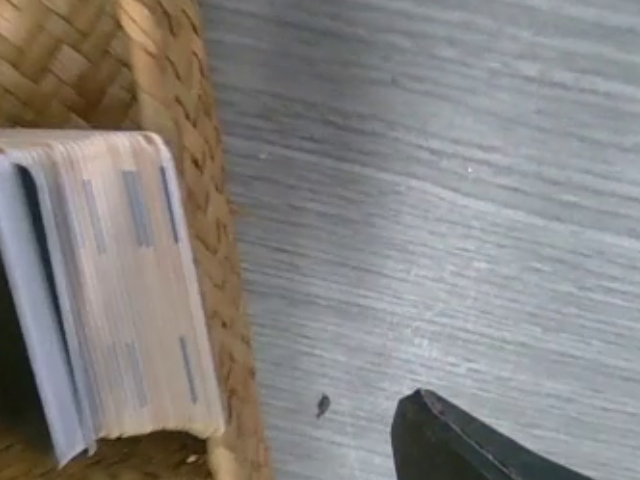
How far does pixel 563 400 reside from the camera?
222 millimetres

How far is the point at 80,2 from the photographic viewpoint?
0.182 m

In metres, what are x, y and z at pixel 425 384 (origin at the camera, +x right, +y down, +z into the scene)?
(0.026, 0.038, 0.219)

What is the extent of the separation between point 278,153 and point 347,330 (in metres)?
0.048

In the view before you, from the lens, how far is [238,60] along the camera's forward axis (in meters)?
0.192

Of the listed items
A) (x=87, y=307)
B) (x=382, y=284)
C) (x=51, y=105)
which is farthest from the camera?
(x=382, y=284)

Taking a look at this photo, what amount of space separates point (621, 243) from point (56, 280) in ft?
0.453

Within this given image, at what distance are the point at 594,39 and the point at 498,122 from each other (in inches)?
1.03

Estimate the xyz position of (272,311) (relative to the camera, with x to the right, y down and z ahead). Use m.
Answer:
(-0.012, 0.018, 0.211)

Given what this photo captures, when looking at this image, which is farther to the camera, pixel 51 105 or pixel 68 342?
pixel 51 105

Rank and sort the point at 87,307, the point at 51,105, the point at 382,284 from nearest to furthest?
the point at 87,307, the point at 51,105, the point at 382,284

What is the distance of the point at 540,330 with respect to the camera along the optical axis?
21.6 cm

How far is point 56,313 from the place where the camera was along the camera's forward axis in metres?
0.135

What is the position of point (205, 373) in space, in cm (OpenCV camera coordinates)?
(-1.9, 2.2, 13.7)

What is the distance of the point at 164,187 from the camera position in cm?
13.0

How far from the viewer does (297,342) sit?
213 mm

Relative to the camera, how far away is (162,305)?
13.4 centimetres

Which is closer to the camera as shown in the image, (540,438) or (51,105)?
(51,105)

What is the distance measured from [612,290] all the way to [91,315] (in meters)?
0.134

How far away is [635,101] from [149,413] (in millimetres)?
131

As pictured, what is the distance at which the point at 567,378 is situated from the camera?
221mm

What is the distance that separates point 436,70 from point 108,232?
0.095 metres
